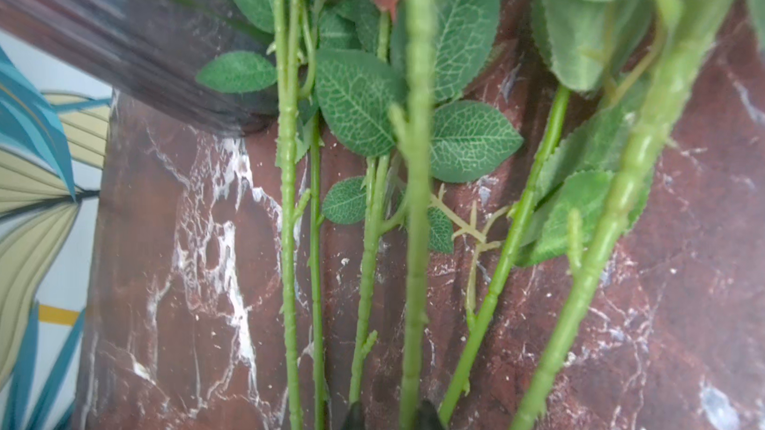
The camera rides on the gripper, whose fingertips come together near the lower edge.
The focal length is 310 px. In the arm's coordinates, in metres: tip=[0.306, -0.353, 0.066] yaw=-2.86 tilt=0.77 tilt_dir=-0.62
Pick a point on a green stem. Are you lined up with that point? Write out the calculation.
Green stem: pixel (562, 98)
Spot straight below the gripper: (451, 368)
Error right in the picture ≈ 0.050 m
Error up in the picture ≈ 0.098 m
Picture right, in the arm's axes = (cos(yaw), sin(yaw)) = (cos(-2.86), sin(-2.86)) = (-0.961, -0.278)
Picture up, in the arm's axes = (-sin(yaw), cos(yaw)) = (0.278, -0.961)
Move = error right × picture right + error up × picture up = 0.050 × (-0.961, -0.278) + 0.098 × (0.278, -0.961) = (-0.021, -0.108) m
New position = tip + move = (0.306, -0.353) + (-0.021, -0.108) = (0.285, -0.461) m
Distance to move = √((-0.021)² + (-0.108)²) = 0.110 m
Lined up (within 0.02 m)? 0.110 ≥ 0.02, so no
